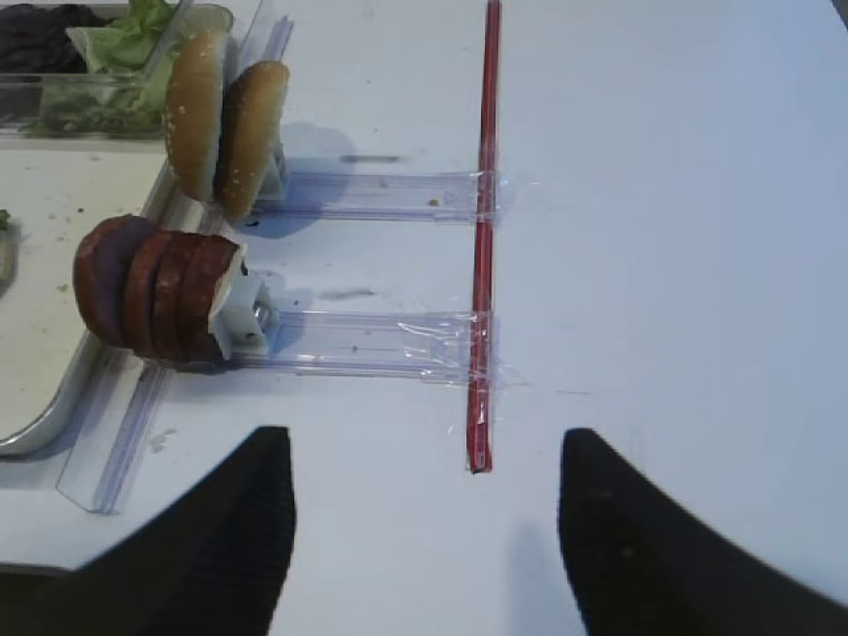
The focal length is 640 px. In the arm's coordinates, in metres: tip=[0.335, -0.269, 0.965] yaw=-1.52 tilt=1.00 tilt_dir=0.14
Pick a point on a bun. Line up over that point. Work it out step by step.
Bun: at (204, 66)
Where the gripper would land: (477, 631)
Offset right in the picture ≈ -0.117 m
Offset up in the picture ≈ 0.231 m
Picture right, in the arm's axes = (cos(yaw), sin(yaw)) = (cos(-1.52), sin(-1.52)) = (0.051, -0.999)
Picture up, in the arm's axes = (-sin(yaw), cos(yaw)) = (0.999, 0.051)
Move = offset right × picture right + offset up × picture up = -0.117 × (0.051, -0.999) + 0.231 × (0.999, 0.051) = (0.225, 0.129) m
New position = tip + move = (0.335, -0.269) + (0.225, 0.129) = (0.560, -0.140) m
Length of the move = √(0.225² + 0.129²) = 0.259 m
Already lined up (within 0.02 m)? 0.259 ≥ 0.02, so no
